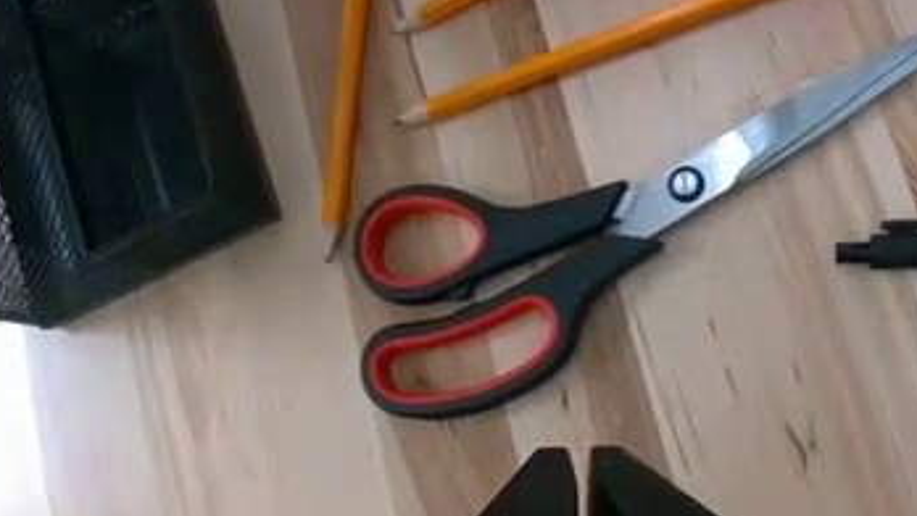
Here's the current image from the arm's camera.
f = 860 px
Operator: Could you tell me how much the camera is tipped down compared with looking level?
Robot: Around 67°
